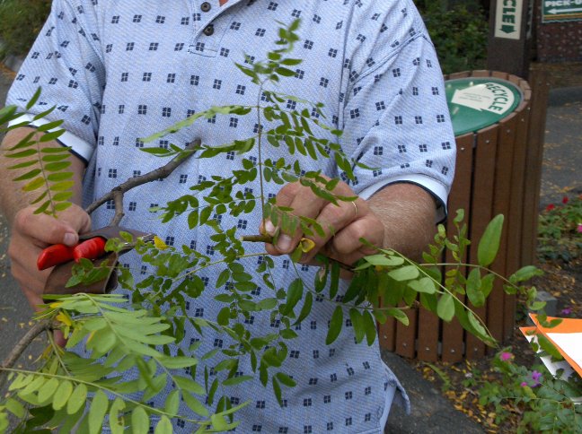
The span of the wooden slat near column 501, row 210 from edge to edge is 7 cm.
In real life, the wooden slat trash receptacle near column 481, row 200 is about 77 cm long.
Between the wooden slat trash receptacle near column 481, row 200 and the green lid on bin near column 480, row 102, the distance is 27 cm.
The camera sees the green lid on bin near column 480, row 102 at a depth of 324 cm.
